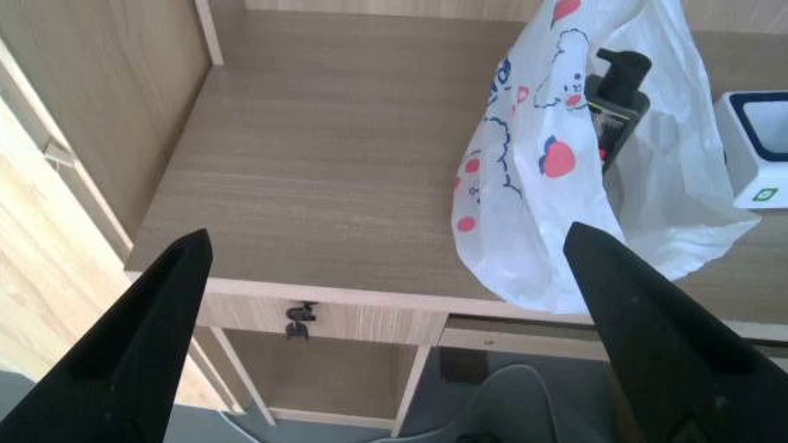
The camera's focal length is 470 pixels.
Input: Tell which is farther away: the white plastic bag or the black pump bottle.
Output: black pump bottle
